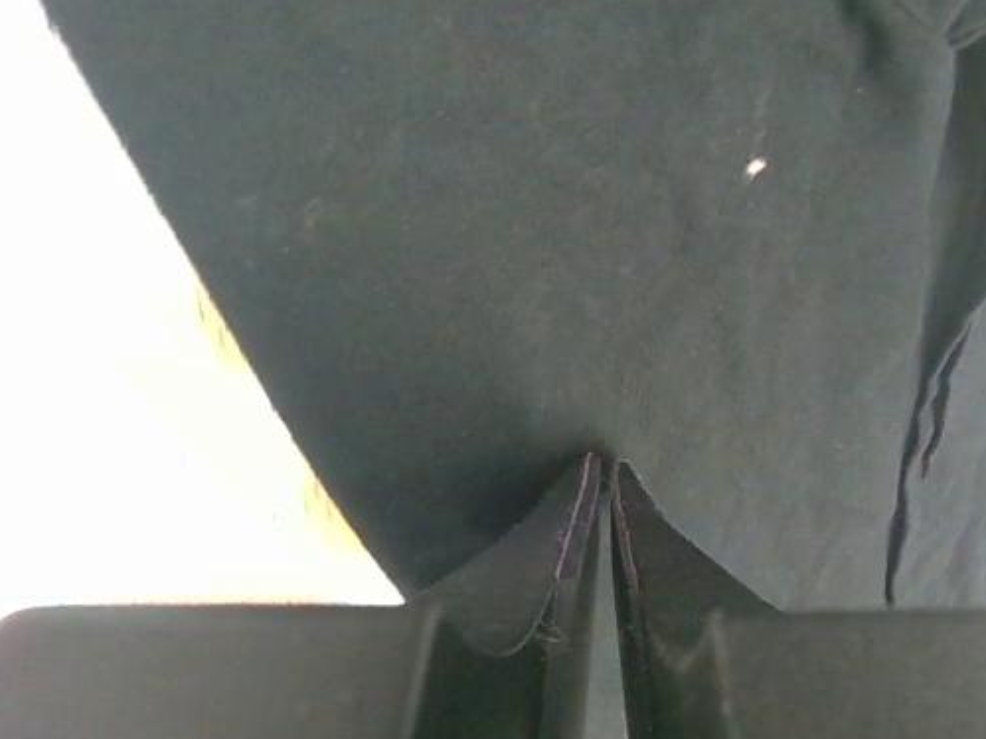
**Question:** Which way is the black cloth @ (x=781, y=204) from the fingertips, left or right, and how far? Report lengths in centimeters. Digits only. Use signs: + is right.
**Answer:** 3.4

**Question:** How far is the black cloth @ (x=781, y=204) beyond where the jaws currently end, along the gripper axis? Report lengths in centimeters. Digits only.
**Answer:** 3.6

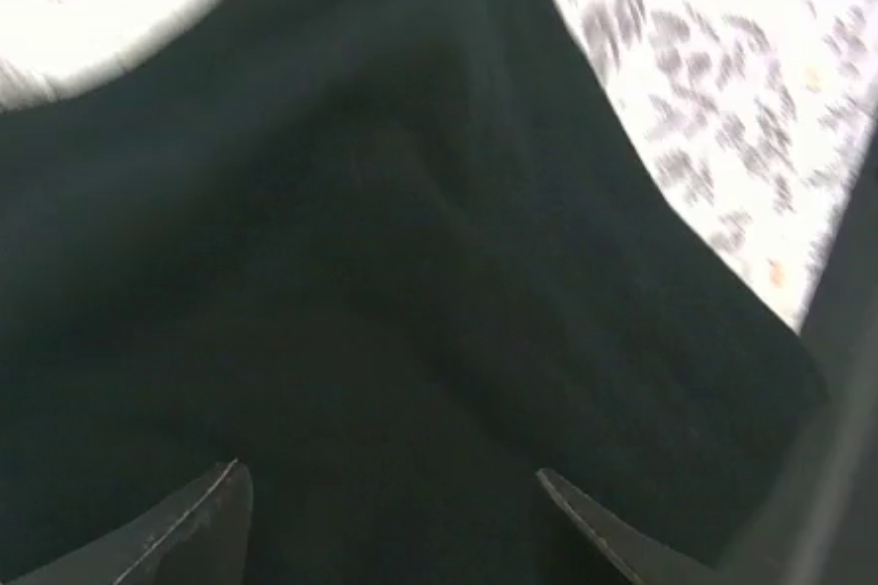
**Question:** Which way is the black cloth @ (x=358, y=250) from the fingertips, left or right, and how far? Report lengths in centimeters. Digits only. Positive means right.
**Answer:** -0.8

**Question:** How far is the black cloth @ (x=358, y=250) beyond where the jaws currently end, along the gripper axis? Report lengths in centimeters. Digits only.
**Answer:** 8.8

